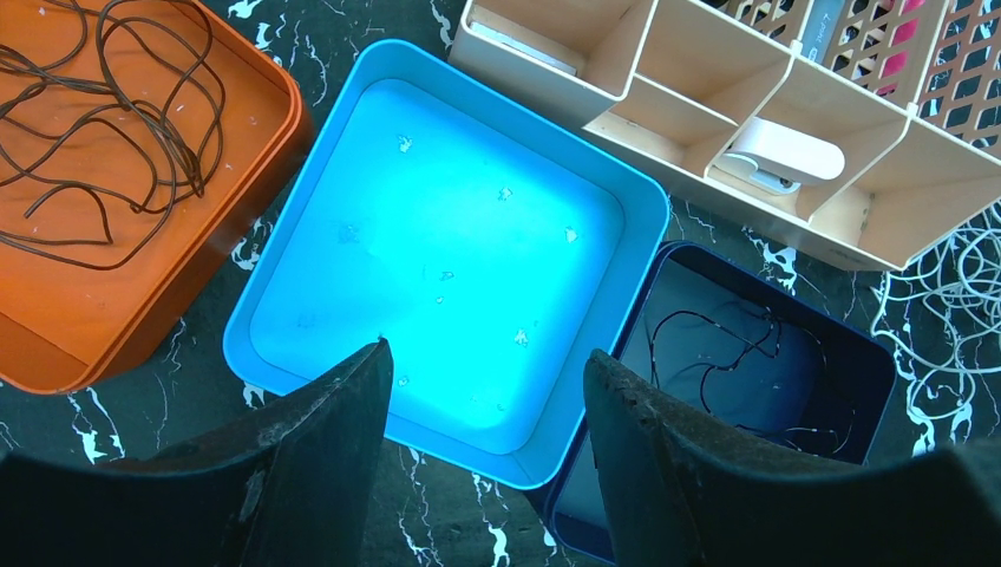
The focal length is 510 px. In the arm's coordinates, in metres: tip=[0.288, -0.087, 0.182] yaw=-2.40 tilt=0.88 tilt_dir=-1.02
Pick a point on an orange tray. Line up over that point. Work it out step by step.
Orange tray: pixel (89, 319)
Going straight down, the gripper lands at: (424, 312)
Offset right in the picture ≈ -0.181 m
Offset up in the picture ≈ -0.002 m
Picture right, in the arm's axes = (cos(yaw), sin(yaw)) = (cos(-2.40), sin(-2.40)) = (-0.737, -0.675)
Picture up, in the arm's axes = (-sin(yaw), cos(yaw)) = (0.675, -0.737)
Move = offset right × picture right + offset up × picture up = -0.181 × (-0.737, -0.675) + (-0.002) × (0.675, -0.737) = (0.132, 0.124) m
Goal = tip + move = (0.288, -0.087) + (0.132, 0.124) = (0.420, 0.037) m
Length of the move = √(0.132² + 0.124²) = 0.181 m
Lined up before the move (within 0.02 m)? 0.181 ≥ 0.02, so no
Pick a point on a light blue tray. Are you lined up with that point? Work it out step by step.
Light blue tray: pixel (468, 235)
Going straight down, the gripper lands at: (424, 312)
Offset right in the picture ≈ 0.026 m
Offset up in the picture ≈ 0.046 m
Picture right, in the arm's axes = (cos(yaw), sin(yaw)) = (cos(-2.40), sin(-2.40)) = (-0.737, -0.675)
Picture up, in the arm's axes = (-sin(yaw), cos(yaw)) = (0.675, -0.737)
Move = offset right × picture right + offset up × picture up = 0.026 × (-0.737, -0.675) + 0.046 × (0.675, -0.737) = (0.012, -0.051) m
Goal = tip + move = (0.288, -0.087) + (0.012, -0.051) = (0.300, -0.138) m
Length of the move = √(0.012² + (-0.051)²) = 0.052 m
Lined up (within 0.02 m)? 0.052 ≥ 0.02, so no
